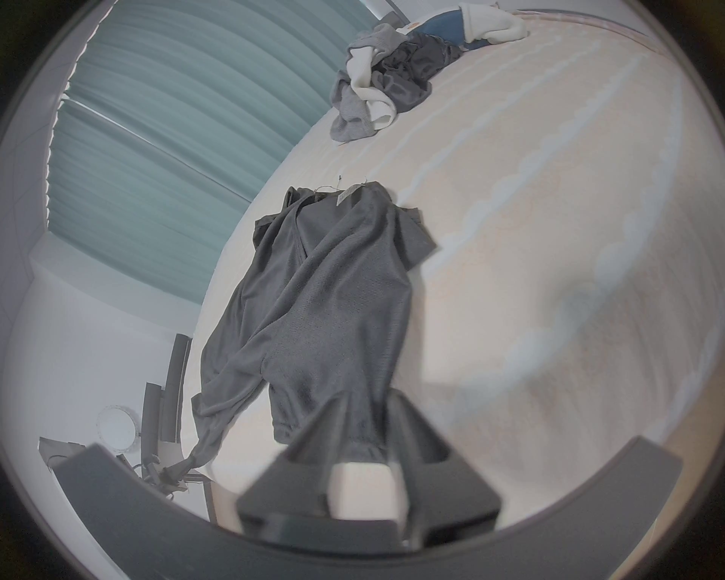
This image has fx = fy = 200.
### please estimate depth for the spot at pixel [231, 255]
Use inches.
29.4

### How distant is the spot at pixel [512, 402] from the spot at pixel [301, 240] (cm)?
23.3

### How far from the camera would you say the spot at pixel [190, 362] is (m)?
0.722

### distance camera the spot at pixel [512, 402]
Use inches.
2.5

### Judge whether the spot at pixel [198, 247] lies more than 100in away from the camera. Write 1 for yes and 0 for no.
0

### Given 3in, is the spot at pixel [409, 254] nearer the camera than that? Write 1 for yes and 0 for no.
0

